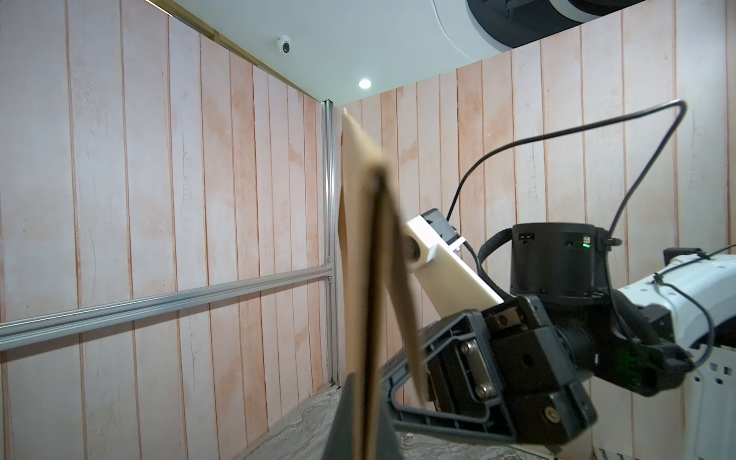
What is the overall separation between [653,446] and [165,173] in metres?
1.160

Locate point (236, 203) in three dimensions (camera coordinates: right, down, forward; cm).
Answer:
(-31.9, -7.7, 65.9)

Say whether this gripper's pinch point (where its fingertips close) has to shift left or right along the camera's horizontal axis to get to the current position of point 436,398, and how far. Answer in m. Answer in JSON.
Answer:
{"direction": "right", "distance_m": 0.047}

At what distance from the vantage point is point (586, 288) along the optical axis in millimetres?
190

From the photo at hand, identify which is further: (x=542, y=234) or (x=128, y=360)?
(x=128, y=360)

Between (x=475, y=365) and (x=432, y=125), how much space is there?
2.470ft

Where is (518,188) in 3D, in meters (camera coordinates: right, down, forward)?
(0.411, -0.115, 0.672)

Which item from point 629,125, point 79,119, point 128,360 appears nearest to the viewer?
point 79,119

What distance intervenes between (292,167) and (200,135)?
0.897 feet

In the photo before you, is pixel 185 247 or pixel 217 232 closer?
pixel 185 247

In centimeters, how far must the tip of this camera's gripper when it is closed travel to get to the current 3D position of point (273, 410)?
77.6

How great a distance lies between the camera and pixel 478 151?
0.720 m

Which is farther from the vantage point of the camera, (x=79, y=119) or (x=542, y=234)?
(x=79, y=119)

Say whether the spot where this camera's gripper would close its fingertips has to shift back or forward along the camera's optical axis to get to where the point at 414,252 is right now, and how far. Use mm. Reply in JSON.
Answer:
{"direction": "forward", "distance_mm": 99}

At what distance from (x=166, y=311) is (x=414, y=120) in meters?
0.784

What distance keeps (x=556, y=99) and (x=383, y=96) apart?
47.9 centimetres

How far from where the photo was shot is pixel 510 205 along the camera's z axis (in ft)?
2.238

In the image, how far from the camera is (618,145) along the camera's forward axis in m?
0.575

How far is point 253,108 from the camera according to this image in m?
0.709

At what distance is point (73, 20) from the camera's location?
16.70 inches

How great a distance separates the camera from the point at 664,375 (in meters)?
0.185

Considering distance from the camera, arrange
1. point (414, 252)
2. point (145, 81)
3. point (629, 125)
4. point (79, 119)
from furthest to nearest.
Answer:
point (629, 125), point (145, 81), point (79, 119), point (414, 252)

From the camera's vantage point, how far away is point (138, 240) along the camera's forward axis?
485mm

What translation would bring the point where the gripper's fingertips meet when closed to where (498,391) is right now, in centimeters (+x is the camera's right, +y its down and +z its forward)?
(7.7, 3.2, 4.9)

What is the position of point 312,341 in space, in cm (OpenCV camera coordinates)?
(-16.2, 33.1, 86.0)

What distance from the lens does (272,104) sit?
0.761 meters

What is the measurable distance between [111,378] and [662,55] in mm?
1210
